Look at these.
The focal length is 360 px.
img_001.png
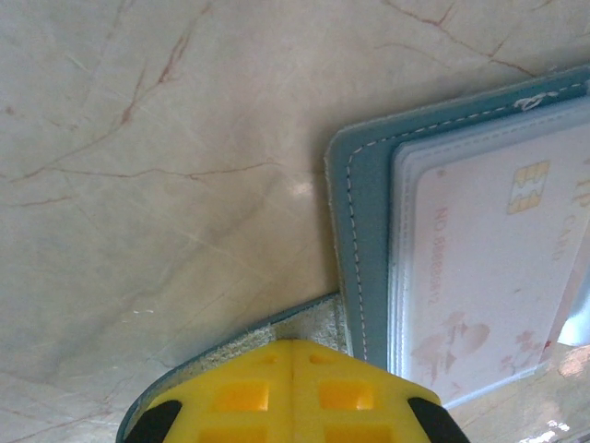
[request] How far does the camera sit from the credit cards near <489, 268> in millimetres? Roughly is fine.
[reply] roughly 86 mm
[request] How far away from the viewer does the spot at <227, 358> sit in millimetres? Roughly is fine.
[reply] roughly 87 mm
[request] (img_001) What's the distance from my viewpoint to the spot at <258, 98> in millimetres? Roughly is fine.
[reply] roughly 61 mm
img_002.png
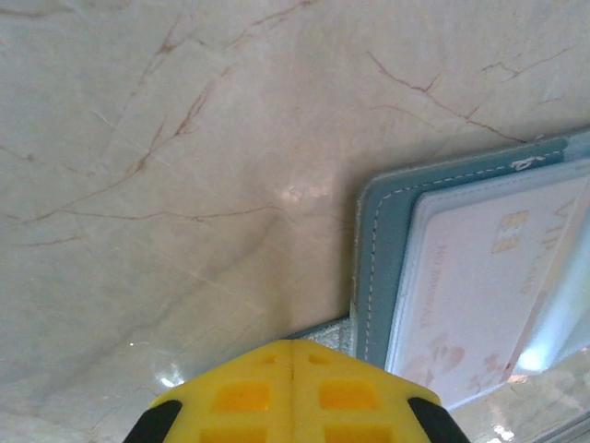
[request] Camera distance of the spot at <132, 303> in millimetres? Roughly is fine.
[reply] roughly 71 mm
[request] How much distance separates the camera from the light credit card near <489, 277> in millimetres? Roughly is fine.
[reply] roughly 100 mm
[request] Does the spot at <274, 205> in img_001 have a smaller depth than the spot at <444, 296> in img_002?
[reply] yes
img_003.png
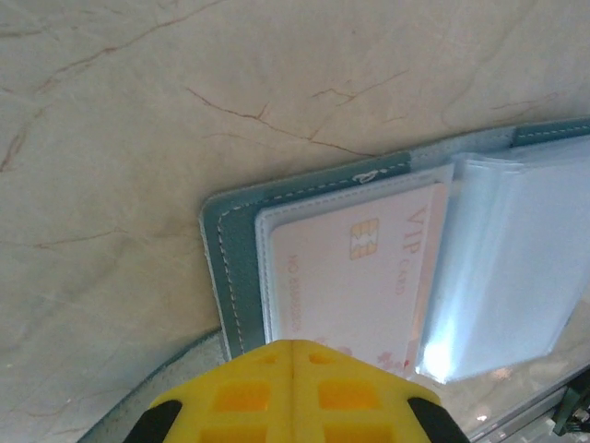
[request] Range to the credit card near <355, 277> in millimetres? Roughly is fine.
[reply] roughly 102 mm
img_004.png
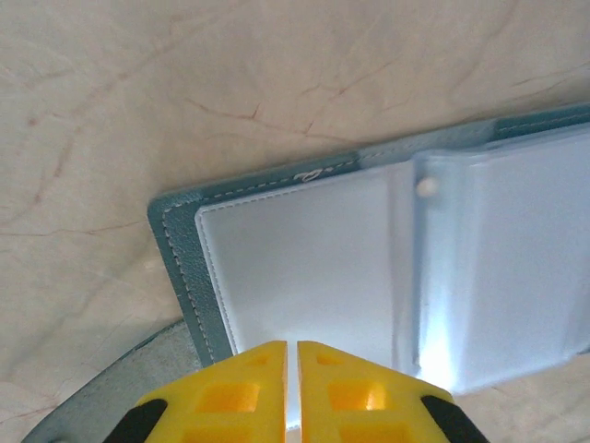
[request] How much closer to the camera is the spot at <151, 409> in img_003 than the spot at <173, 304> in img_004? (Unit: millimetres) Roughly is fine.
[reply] 47 mm
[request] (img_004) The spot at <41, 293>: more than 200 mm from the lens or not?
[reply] no
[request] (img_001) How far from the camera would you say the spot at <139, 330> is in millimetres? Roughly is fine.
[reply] roughly 77 mm
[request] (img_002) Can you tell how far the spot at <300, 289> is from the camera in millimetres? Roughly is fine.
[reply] roughly 87 mm
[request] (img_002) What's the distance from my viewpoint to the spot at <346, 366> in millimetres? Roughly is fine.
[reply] roughly 75 mm
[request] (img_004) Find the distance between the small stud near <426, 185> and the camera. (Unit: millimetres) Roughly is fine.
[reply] roughly 103 mm
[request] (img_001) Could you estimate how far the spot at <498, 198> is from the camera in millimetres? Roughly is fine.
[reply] roughly 76 mm
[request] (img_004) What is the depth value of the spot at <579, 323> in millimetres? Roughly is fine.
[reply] roughly 129 mm
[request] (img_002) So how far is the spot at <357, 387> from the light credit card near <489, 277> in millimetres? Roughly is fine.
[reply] roughly 54 mm
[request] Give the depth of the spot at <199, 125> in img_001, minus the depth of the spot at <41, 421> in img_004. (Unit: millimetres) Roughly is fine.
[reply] -53 mm
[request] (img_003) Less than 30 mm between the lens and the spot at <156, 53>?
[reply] no
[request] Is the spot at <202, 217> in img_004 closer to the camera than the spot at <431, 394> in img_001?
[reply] no
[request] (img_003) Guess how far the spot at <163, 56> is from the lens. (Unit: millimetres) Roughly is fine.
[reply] roughly 67 mm
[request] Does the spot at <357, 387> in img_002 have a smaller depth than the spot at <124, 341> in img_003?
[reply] yes
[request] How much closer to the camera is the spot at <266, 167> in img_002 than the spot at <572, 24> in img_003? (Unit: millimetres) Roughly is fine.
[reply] 41 mm
